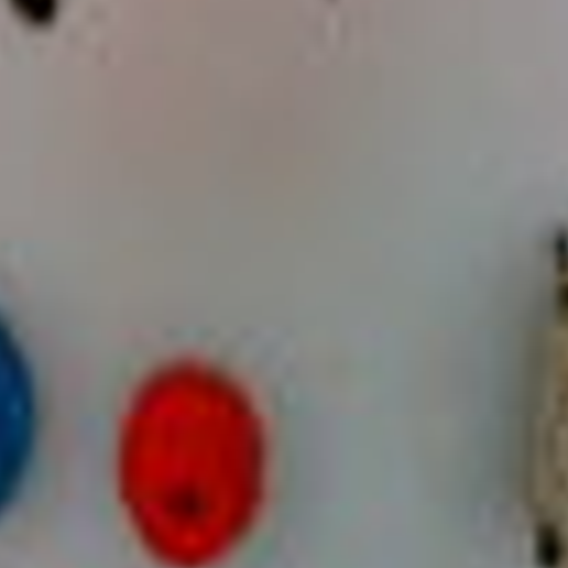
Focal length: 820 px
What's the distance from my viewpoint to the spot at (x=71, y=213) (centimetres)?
Somewhere near 35.5 cm.

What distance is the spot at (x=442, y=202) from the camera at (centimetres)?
33.5 cm or so.

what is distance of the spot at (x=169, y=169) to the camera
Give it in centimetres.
Close to 34.5 cm.

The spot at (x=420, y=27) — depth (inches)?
That's 12.6 in.

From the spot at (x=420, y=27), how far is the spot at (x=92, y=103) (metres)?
Roughly 0.141 m in a straight line.

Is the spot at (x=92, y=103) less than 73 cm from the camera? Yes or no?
Yes.

